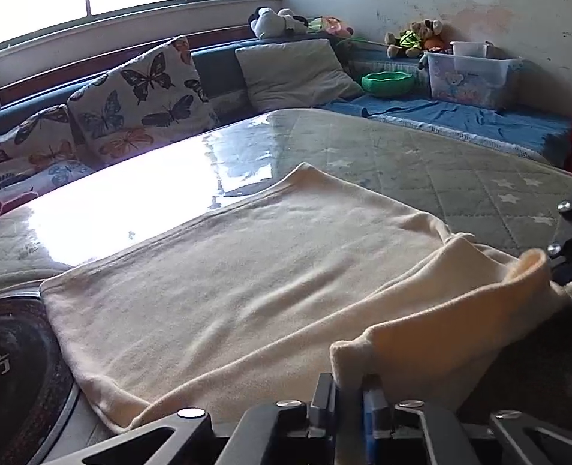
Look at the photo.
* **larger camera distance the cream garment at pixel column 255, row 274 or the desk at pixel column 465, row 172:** desk
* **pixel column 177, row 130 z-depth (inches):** 73.6
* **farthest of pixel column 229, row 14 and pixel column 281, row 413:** pixel column 229, row 14
